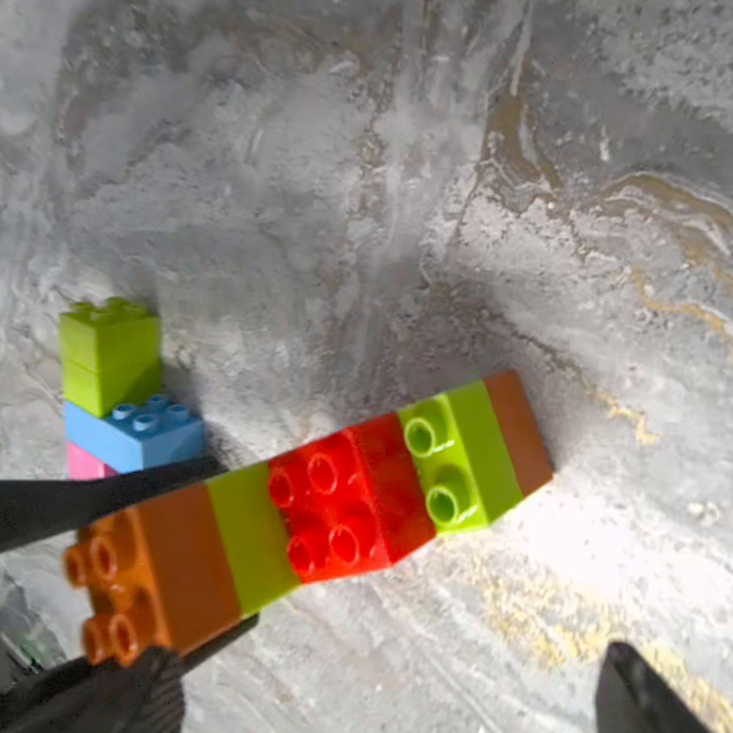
For the lime green brick located at (x=452, y=439), the width is 2.3 cm.
The orange brick located at (x=146, y=560) has a depth from the camera of 13.8 cm.
The distance separating the orange brick located at (x=146, y=560) and the lime green brick located at (x=452, y=439) is roughly 7.3 cm.
